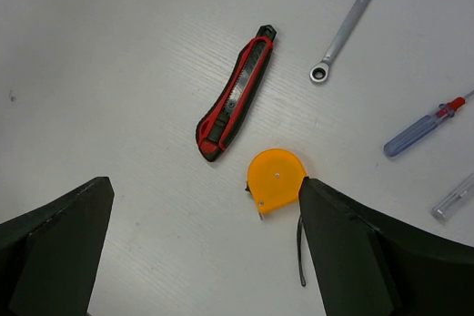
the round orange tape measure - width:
5.6 centimeters
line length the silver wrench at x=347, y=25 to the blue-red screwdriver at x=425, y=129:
13.1 centimeters
